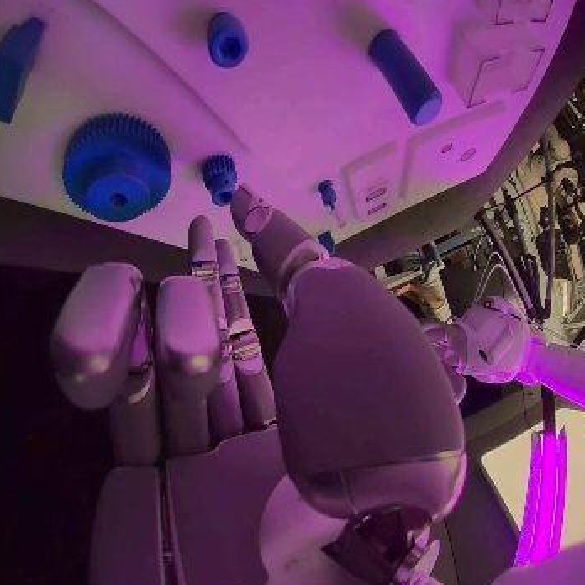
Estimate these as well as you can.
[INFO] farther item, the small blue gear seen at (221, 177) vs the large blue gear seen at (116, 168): the small blue gear
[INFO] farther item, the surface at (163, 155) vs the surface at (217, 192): the surface at (217, 192)
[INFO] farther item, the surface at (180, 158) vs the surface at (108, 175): the surface at (180, 158)
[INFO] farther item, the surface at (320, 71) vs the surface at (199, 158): the surface at (199, 158)
